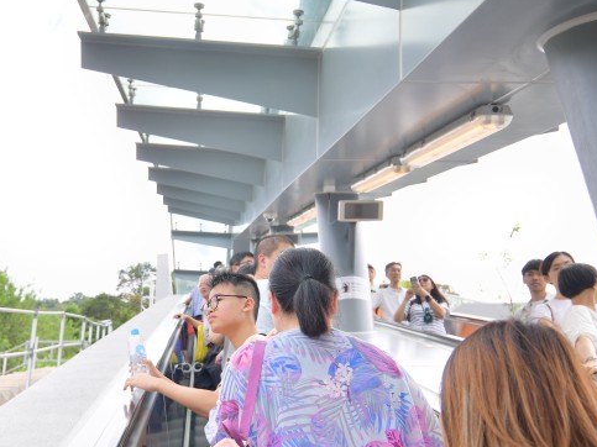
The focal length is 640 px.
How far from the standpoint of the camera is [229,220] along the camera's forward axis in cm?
1888

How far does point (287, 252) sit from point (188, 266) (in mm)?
25792

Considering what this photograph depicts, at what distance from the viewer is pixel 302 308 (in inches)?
76.2

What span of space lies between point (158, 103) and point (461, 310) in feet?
34.8

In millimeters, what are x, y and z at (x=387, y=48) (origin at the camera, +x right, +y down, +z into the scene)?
(638, -1291, 5143)

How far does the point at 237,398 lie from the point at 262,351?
16 centimetres

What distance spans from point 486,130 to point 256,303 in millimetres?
3366

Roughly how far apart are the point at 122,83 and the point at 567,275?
19.6 feet

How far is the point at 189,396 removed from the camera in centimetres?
247

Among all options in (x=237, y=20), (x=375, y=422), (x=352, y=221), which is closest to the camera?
(x=375, y=422)

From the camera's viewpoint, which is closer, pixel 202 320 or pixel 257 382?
pixel 257 382

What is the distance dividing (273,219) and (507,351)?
11404 mm

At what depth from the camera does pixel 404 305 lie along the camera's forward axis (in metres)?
10.1

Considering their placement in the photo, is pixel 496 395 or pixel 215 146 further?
pixel 215 146

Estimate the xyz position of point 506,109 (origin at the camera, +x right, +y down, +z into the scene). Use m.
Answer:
(1.56, -0.85, 5.33)

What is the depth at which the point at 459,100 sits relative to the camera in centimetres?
535

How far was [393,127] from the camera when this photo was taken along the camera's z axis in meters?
6.12

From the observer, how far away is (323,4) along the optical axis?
6666 millimetres

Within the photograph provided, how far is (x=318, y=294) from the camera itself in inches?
76.4

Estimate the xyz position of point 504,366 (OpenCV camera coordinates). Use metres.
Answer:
(0.37, 0.26, 1.20)

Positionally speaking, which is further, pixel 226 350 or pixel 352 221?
pixel 352 221

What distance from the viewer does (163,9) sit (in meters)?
6.52

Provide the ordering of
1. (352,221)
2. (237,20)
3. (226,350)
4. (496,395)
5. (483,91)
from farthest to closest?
(352,221) > (237,20) > (483,91) > (226,350) > (496,395)
